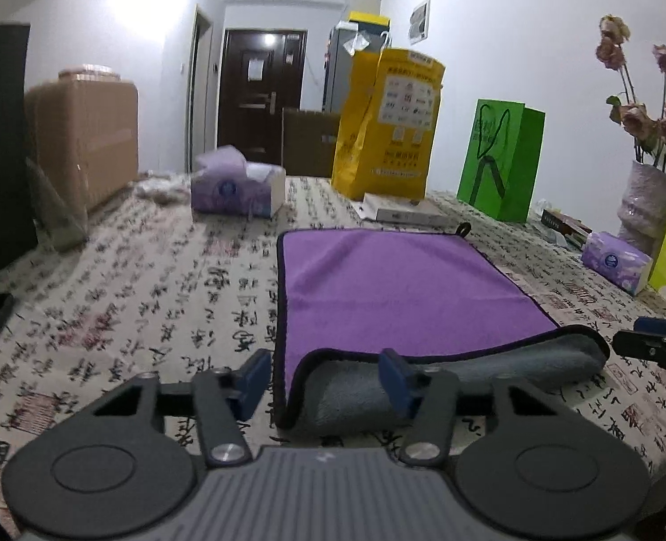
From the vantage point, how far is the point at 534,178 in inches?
24.75

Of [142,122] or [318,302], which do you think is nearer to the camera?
[318,302]

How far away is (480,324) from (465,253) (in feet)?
0.554

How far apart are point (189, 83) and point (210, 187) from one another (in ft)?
10.852

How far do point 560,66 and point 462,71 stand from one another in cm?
76.1

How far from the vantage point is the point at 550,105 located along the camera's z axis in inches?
34.25

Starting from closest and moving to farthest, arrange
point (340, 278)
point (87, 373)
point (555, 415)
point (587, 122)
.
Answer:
1. point (555, 415)
2. point (87, 373)
3. point (340, 278)
4. point (587, 122)

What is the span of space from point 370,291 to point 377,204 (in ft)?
0.831

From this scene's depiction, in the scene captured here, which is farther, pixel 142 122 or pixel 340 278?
pixel 142 122

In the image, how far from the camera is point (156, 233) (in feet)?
1.310

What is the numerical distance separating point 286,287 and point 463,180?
25.15 inches

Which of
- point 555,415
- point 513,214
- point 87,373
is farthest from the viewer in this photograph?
point 513,214

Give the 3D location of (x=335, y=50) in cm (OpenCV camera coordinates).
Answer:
(3.5, -205.8, 261.4)

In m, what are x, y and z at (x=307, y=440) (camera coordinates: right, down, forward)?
(-0.014, 0.095, 0.169)

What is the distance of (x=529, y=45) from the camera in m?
0.896

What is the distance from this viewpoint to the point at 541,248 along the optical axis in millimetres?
528

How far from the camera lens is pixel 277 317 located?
271 millimetres

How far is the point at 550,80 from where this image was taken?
841 millimetres

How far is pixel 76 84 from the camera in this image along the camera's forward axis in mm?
307

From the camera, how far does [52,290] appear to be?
0.816 feet

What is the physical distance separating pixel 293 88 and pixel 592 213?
169.75 inches

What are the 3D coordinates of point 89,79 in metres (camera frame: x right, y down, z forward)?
(-0.370, -0.294, 0.340)

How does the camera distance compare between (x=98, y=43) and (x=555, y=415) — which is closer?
(x=555, y=415)
